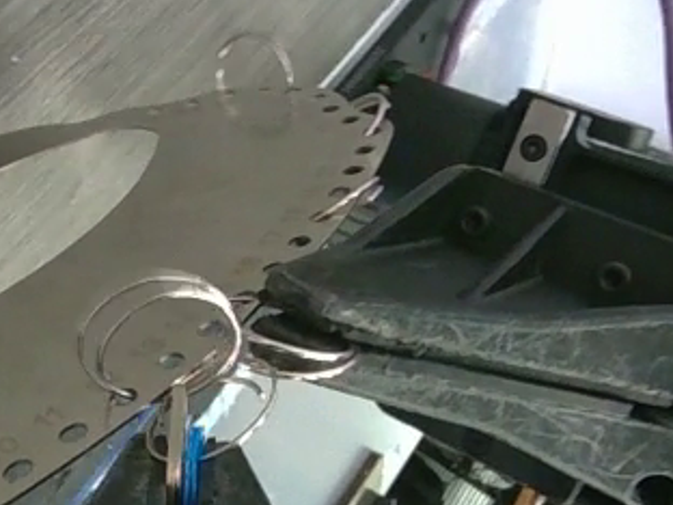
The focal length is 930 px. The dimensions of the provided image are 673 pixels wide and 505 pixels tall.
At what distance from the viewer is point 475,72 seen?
596 millimetres

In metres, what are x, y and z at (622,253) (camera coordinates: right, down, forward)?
(0.055, 0.001, 0.193)

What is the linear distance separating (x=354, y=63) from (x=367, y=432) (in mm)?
421

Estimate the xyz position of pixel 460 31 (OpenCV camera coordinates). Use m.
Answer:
(0.062, -0.115, 0.517)

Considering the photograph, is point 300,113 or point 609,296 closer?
point 609,296

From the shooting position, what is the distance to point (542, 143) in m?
0.218

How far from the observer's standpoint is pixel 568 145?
0.217 meters

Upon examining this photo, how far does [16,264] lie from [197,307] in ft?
0.447

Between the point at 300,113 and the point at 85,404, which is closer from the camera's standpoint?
the point at 85,404

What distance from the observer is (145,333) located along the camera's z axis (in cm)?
15.1

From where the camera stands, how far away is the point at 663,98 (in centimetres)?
74.9

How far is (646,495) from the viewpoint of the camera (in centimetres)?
17.9

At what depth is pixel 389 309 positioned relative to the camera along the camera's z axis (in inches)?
5.87

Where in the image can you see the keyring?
[115, 380]

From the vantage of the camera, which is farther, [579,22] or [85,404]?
[579,22]

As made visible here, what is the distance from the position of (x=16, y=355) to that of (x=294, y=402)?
43.1 centimetres

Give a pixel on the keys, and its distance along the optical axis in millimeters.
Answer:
[190,458], 121 millimeters

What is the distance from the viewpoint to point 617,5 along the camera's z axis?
0.720m
